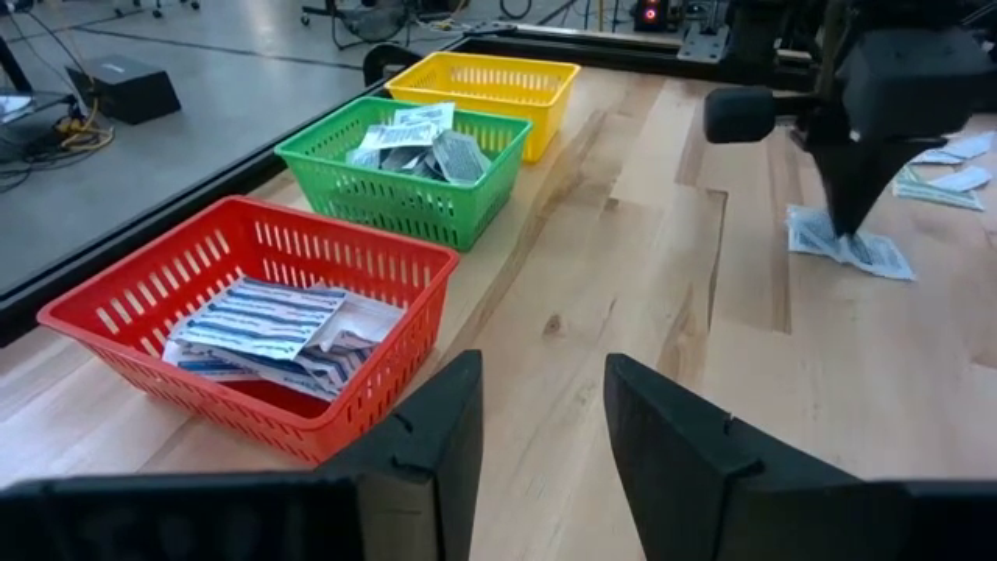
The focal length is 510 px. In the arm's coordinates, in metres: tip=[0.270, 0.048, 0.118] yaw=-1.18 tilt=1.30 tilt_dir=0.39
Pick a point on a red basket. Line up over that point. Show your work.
Red basket: at (260, 240)
Where the gripper would land: below the picture
Offset right in the picture ≈ -0.151 m
Offset up in the picture ≈ 0.177 m
Picture right, in the arm's axes = (cos(yaw), sin(yaw)) = (cos(-1.18), sin(-1.18)) = (0.381, -0.925)
Picture up, in the arm's axes = (-sin(yaw), cos(yaw)) = (0.925, 0.381)
Move = offset right * picture right + offset up * picture up = -0.151 * (0.381, -0.925) + 0.177 * (0.925, 0.381) = (0.106, 0.207) m
New position = tip + move = (0.270, 0.048) + (0.106, 0.207) = (0.376, 0.255) m
Length of the move = sqrt(0.106^2 + 0.207^2) = 0.233 m
Lined up to begin with (within 0.02 m)? 0.233 >= 0.02, so no
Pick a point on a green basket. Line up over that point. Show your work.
Green basket: at (427, 209)
Where the gripper would land: below the picture
Offset right in the picture ≈ -0.057 m
Offset up in the picture ≈ 0.213 m
Picture right, in the arm's axes = (cos(yaw), sin(yaw)) = (cos(-1.18), sin(-1.18)) = (0.381, -0.925)
Picture up, in the arm's axes = (-sin(yaw), cos(yaw)) = (0.925, 0.381)
Move = offset right * picture right + offset up * picture up = -0.057 * (0.381, -0.925) + 0.213 * (0.925, 0.381) = (0.175, 0.134) m
New position = tip + move = (0.270, 0.048) + (0.175, 0.134) = (0.445, 0.182) m
Length of the move = sqrt(0.175^2 + 0.134^2) = 0.220 m
Lined up to begin with (within 0.02 m)? 0.220 >= 0.02, so no
